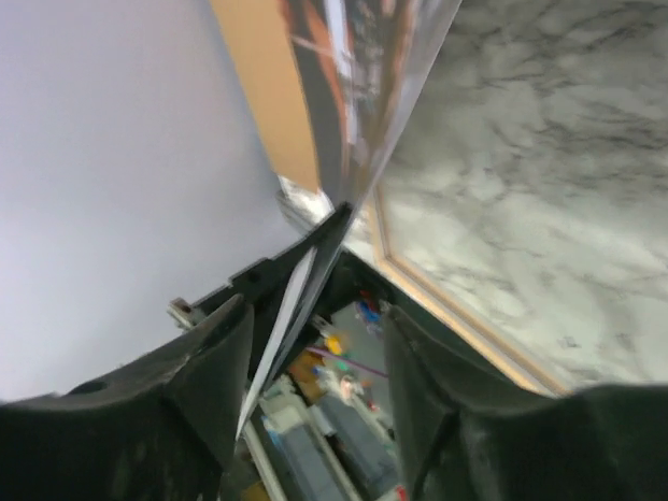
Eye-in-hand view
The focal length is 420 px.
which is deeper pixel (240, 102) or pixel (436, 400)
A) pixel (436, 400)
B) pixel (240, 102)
B) pixel (240, 102)

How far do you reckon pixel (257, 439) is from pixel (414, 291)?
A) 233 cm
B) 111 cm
A) 233 cm

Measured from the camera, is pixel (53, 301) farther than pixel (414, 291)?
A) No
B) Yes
B) Yes

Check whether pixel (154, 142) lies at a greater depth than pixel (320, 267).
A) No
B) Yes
B) Yes

